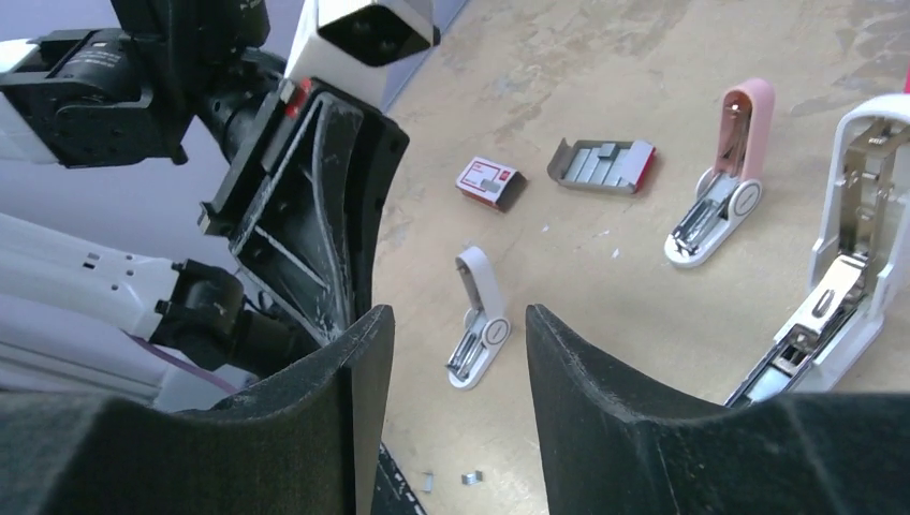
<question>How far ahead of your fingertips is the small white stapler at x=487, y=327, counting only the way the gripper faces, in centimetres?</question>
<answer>9.8 cm</answer>
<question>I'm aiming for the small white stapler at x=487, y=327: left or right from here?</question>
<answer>right</answer>
